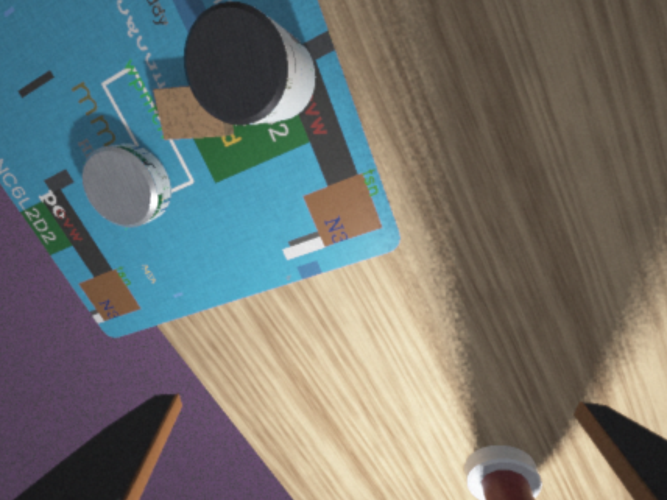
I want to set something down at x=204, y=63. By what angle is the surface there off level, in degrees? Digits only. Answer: 0
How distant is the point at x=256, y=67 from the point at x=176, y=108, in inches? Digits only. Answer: 5.5
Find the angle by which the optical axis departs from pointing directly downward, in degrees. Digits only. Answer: 23
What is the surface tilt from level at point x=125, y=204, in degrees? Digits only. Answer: 0
